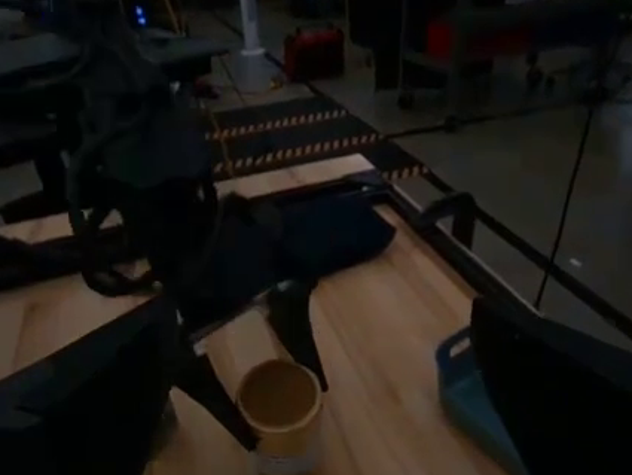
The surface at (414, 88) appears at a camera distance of 352 centimetres.
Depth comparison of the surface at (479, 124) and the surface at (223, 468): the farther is the surface at (479, 124).
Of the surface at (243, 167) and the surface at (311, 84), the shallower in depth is the surface at (243, 167).
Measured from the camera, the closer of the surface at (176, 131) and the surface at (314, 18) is the surface at (176, 131).
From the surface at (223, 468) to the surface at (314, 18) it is 529 centimetres.
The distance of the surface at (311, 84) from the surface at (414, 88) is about 94 centimetres.
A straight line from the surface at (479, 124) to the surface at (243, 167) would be 158 centimetres long.
